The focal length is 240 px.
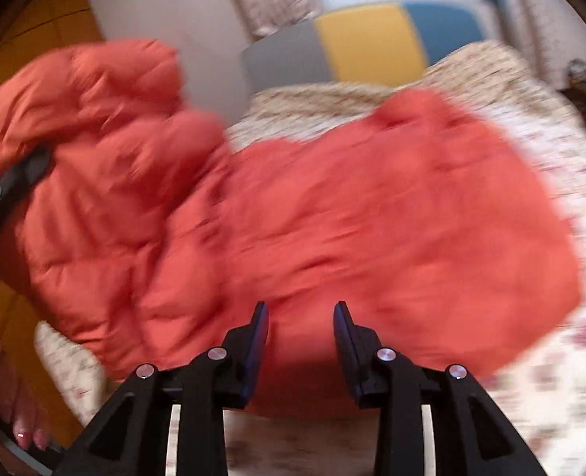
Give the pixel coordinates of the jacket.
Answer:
[378, 222]

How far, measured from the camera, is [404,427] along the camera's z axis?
0.138 ft

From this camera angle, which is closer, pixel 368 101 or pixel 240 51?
pixel 368 101

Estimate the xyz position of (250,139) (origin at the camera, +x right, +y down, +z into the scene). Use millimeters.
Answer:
(-138, -319, 736)

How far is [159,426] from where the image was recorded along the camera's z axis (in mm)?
48

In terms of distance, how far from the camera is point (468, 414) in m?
0.041

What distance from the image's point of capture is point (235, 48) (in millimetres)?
1049

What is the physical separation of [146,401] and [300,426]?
10.6 centimetres

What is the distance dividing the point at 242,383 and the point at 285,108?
1.049 m

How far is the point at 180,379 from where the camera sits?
65 mm

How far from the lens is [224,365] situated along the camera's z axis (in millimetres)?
71

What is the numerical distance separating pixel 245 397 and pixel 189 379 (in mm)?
18

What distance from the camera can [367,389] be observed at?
2.40 inches

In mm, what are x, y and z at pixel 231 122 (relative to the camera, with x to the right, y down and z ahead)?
(-390, -743, 1408)

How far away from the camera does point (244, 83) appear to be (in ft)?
3.950

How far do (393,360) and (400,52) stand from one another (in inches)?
42.17

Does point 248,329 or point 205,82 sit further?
point 205,82

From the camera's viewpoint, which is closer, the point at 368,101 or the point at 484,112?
the point at 484,112
